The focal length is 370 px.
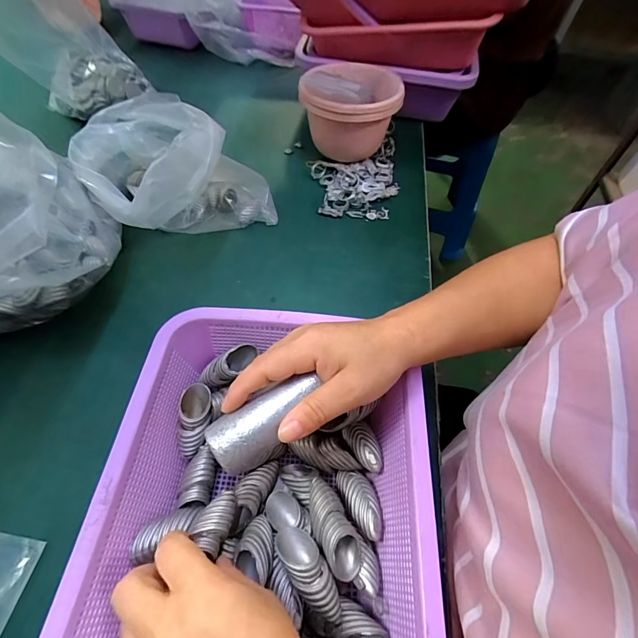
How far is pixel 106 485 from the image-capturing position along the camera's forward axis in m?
0.24

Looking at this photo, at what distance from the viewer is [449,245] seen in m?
1.34

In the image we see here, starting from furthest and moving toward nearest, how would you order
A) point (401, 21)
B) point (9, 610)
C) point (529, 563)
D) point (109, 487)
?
1. point (401, 21)
2. point (9, 610)
3. point (109, 487)
4. point (529, 563)

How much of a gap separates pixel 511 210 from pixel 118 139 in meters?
1.61

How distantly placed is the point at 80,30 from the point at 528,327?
2.407ft

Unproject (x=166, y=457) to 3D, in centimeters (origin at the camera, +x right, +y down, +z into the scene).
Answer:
(-12.6, 11.5, 30.4)

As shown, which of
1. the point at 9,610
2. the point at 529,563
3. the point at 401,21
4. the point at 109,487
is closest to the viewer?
the point at 529,563

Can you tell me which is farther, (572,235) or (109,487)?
(572,235)

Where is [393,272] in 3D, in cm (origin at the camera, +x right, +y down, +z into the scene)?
(9.4, -5.9, 46.3)

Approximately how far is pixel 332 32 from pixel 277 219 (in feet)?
0.92

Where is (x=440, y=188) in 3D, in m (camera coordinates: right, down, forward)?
(0.472, -0.511, 1.431)

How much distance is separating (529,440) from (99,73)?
0.78m

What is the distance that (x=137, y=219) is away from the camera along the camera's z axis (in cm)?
39.5

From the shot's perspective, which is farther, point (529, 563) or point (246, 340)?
point (246, 340)

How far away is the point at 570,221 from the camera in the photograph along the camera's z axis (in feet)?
0.98

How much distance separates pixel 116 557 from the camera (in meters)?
0.25

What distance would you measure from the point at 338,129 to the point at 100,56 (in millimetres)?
426

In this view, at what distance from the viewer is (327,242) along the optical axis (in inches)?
19.64

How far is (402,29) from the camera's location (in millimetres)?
492

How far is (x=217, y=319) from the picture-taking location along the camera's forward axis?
32.7cm

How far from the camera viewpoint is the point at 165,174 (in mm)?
366

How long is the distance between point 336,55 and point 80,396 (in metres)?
0.59

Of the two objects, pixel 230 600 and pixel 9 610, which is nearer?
pixel 230 600
